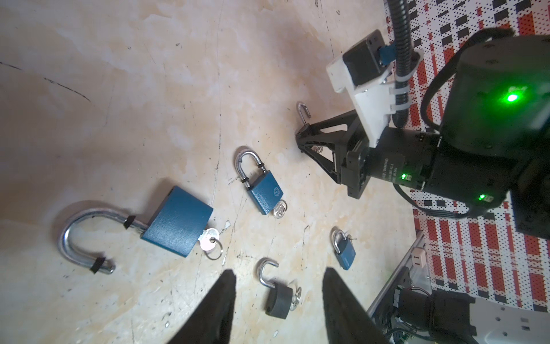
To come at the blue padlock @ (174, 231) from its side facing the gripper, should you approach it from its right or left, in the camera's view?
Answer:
Right
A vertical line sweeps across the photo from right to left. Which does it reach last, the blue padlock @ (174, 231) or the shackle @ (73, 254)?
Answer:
The shackle
